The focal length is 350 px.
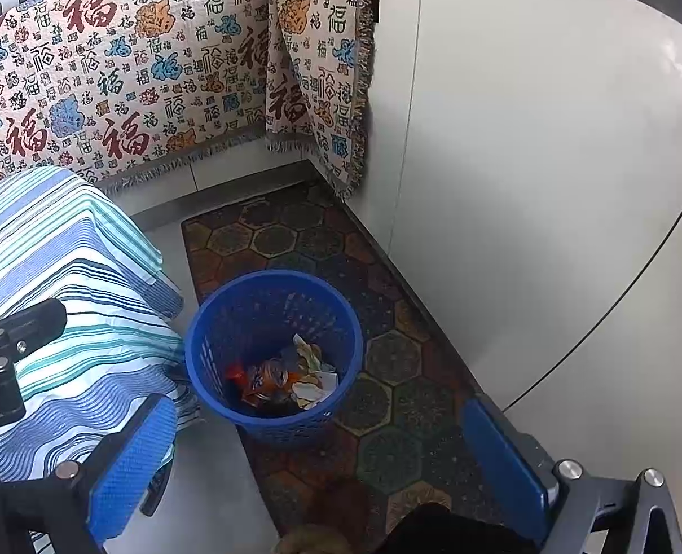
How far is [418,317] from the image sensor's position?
0.800 meters

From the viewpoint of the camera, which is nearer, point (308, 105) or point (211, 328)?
point (211, 328)

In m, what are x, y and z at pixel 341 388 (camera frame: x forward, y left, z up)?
(0.432, -0.002, -0.144)

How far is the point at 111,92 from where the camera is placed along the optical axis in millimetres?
588

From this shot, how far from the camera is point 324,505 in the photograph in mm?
523

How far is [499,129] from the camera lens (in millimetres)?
382

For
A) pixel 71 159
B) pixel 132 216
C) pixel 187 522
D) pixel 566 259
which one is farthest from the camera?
pixel 132 216

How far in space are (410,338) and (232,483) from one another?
0.486 metres

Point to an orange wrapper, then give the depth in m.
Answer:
(262, 382), 0.621 m

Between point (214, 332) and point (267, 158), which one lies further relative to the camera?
point (267, 158)

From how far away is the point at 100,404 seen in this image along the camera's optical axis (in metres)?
0.269

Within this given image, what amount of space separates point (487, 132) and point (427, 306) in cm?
37.7

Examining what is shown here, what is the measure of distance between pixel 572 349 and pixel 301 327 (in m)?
0.461

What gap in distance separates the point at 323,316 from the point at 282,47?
2.018ft

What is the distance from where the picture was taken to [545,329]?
1.347 ft

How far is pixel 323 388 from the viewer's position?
61.9cm

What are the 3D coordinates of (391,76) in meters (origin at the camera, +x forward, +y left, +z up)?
(0.527, -0.092, 0.351)

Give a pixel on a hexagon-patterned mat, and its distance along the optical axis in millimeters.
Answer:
(381, 354), 736 millimeters

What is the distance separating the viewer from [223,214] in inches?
39.76
